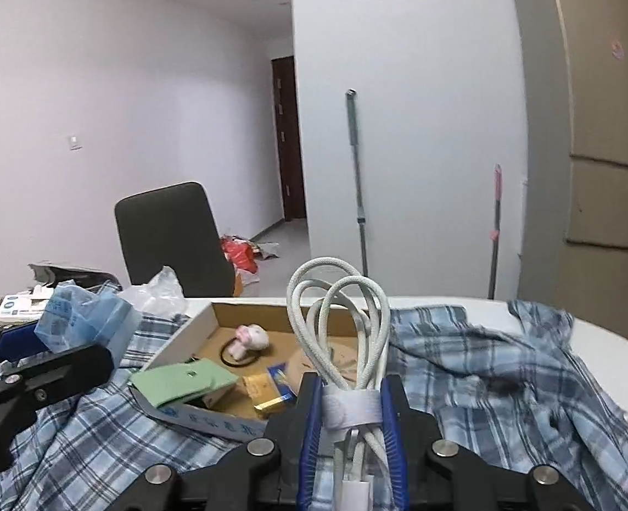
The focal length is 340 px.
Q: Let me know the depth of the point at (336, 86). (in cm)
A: The camera is 130.5 cm from the point at (336, 86).
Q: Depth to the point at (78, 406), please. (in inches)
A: 11.7 in or so.
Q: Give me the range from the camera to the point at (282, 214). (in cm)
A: The point at (282, 214) sits about 443.8 cm away.
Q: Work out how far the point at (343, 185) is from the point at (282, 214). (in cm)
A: Close to 306.4 cm.
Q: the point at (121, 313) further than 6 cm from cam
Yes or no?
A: Yes
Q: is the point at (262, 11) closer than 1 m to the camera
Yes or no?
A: No
